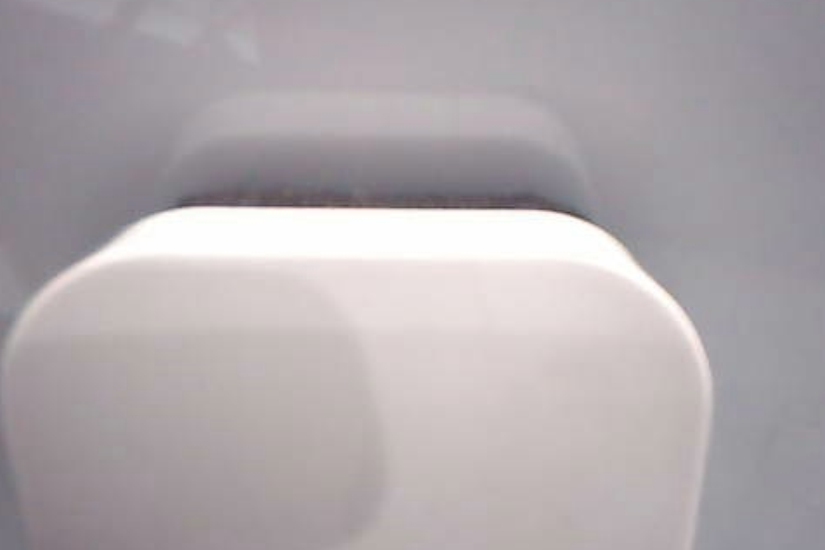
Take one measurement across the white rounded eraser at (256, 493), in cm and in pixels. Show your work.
Actual span ≈ 5.9 cm
Edges: (19, 493), (697, 493)
Apparent span = 697 − 19 = 678 px
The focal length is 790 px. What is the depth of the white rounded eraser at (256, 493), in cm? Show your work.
Depth = focal length × actual span ÷ apparent span = 790 × 5.9 ÷ 678 = 6.9 cm
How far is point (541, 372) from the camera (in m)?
0.066
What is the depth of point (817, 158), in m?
0.092
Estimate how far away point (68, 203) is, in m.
0.086
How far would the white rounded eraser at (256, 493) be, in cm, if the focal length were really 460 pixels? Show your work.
Depth = focal length × actual span ÷ apparent span = 460 × 5.9 ÷ 678 = 4.0 cm
